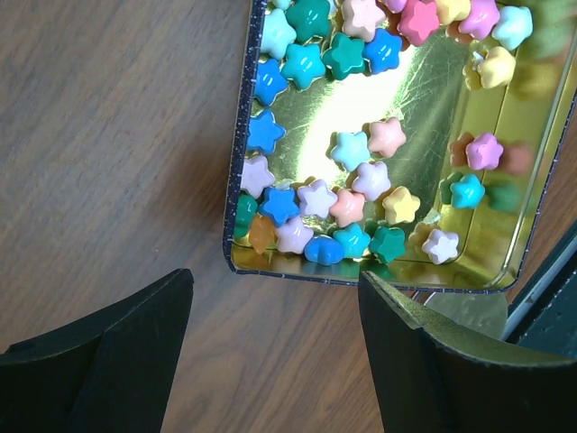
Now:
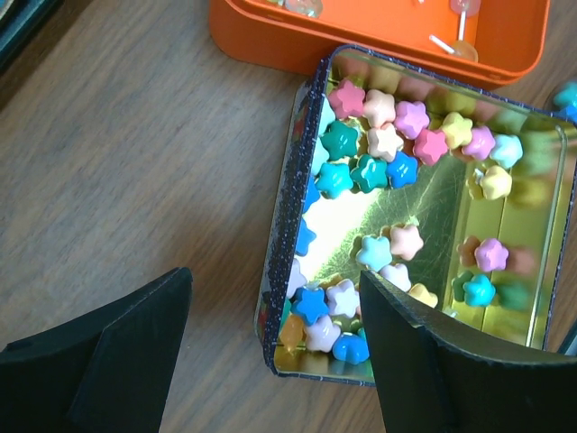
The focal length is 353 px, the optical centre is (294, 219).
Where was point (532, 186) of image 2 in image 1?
[539, 71]
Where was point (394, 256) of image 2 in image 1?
[372, 153]
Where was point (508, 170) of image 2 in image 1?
[514, 51]
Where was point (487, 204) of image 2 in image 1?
[485, 95]
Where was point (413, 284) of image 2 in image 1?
[394, 186]
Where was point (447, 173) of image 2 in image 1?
[439, 57]
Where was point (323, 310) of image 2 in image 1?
[292, 210]
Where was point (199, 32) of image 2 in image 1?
out of view
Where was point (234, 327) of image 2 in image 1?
[203, 230]
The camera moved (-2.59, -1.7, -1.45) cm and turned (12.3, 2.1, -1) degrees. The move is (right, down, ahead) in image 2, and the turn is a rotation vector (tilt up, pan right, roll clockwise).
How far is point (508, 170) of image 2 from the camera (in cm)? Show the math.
In image 1: (514, 51)
Lens distortion: small
With the camera's turn undone = (514, 51) rotated by (-12.3, -2.1, 1) degrees = (484, 142)
Disparity in y = 142 − 170 = -28 px
Pixels from centre = 142 − 219 = -77 px
Depth = (focal length × move down − pixels from centre × move ahead) / disparity = (353 × (-1.7) − (-77) × (-1.45)) / (-28) = (-600.1 − 111.65) / (-28) = -711.75 / (-28) = 25.4 cm
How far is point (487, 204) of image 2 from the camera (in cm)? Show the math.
In image 1: (485, 95)
Lens distortion: small
With the camera's turn undone = (485, 95) rotated by (-12.3, -2.1, 1) degrees = (461, 180)
Disparity in x = 461 − 487 = -26 px
Pixels from centre = 461 − 294 = 167 px
Depth = (focal length × move right − pixels from centre × move ahead) / disparity = (353 × (-2.59) − 167 × (-1.45)) / (-26) = (-914.27 − (-242.15)) / (-26) = -672.12 / (-26) = 25.9 cm
